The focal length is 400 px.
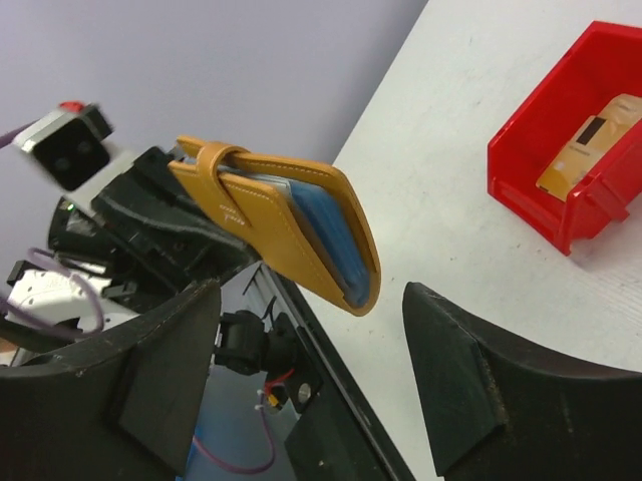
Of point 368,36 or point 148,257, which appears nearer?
point 148,257

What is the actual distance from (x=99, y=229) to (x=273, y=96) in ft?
1.847

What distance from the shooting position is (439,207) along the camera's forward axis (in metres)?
0.540

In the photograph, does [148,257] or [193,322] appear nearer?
[193,322]

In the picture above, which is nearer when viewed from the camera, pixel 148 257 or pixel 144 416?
pixel 144 416

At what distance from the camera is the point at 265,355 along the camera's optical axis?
24.85 inches

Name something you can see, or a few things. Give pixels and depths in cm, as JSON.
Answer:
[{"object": "red bin", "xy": [542, 214], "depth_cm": 36.9}, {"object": "credit card", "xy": [587, 150], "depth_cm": 38.9}]

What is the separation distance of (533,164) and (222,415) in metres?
0.717

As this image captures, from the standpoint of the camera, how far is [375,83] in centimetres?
85.6

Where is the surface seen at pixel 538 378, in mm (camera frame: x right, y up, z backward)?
(34, -22, -61)

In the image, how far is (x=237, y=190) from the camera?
16.2 centimetres

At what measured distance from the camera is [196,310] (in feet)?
0.393

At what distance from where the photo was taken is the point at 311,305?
70.6 cm

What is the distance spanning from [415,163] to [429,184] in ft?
0.191

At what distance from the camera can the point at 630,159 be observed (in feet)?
1.009

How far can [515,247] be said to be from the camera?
1.403 ft

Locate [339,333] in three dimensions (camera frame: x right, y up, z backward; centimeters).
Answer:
(3.2, -14.7, -61.5)

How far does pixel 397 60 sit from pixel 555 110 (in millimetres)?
450
